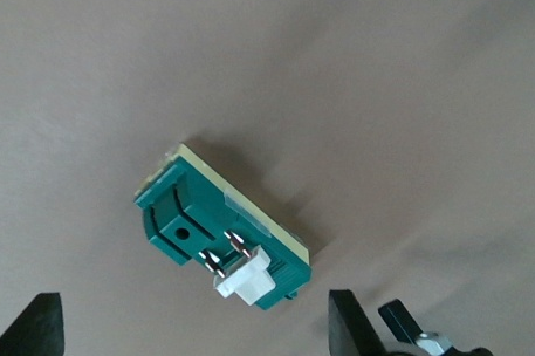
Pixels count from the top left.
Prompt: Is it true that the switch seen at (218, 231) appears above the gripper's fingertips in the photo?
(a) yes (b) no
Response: a

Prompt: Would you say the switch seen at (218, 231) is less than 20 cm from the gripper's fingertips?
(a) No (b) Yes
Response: b

